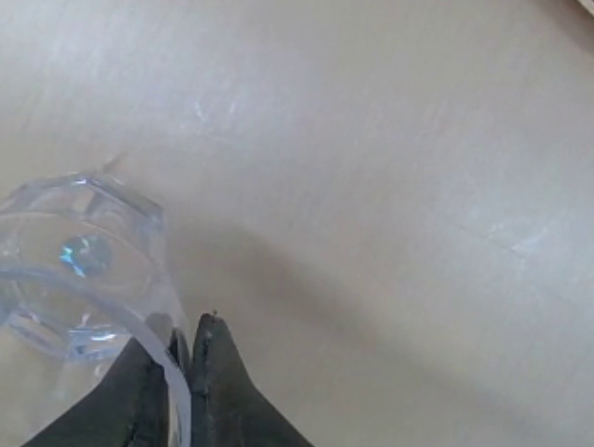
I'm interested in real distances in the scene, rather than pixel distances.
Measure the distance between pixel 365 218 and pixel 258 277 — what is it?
40mm

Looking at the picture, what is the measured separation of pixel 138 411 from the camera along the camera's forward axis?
9.4cm

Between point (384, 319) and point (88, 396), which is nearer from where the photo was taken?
point (88, 396)

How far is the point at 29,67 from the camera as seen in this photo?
263mm

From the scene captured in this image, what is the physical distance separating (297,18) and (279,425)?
0.183 meters

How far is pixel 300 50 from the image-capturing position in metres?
0.250

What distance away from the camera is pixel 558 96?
0.785ft

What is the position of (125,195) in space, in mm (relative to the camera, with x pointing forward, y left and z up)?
(258, 60, 10)

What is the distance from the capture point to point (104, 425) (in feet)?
0.291

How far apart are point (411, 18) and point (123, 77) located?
3.86 inches

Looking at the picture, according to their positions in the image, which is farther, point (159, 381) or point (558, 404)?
point (558, 404)

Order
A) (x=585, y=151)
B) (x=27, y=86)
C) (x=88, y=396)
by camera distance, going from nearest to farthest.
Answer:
(x=88, y=396), (x=585, y=151), (x=27, y=86)

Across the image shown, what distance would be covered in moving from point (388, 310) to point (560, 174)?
6.6 centimetres

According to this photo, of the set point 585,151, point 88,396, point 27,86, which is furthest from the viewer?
point 27,86

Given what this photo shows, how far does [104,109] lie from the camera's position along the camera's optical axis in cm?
26.0

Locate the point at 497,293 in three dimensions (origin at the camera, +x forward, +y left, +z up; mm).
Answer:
(242, -61, -22)

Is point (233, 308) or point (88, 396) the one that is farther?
point (233, 308)

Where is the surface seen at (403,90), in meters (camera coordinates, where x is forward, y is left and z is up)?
(0.246, -0.033, 0.042)

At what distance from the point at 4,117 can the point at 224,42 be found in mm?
85

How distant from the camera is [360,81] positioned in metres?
0.248

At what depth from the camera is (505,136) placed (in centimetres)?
24.2

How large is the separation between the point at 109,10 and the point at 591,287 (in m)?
0.181

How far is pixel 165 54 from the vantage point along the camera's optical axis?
256 mm
